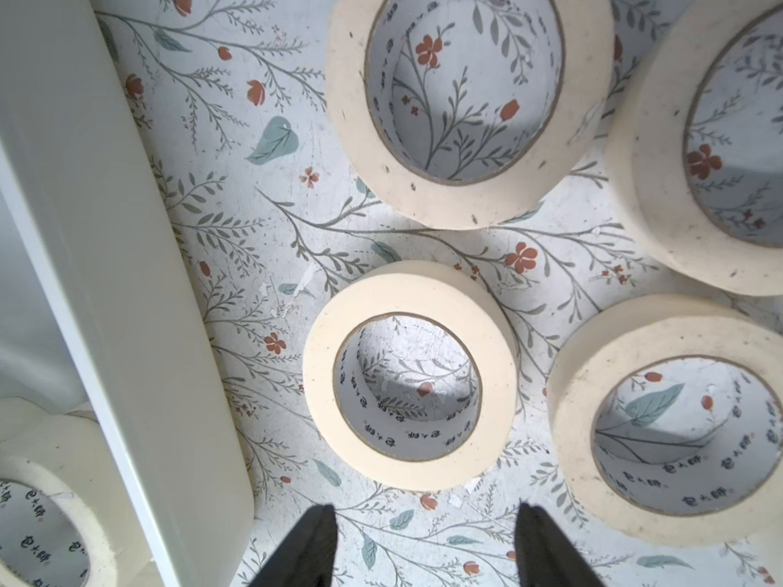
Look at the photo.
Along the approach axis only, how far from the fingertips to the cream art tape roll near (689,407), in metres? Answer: 0.102 m in the pointing direction.
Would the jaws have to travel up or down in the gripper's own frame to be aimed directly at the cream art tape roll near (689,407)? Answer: Move the gripper down.
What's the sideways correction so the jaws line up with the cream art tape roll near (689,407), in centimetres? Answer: From here, 14.2 cm right.
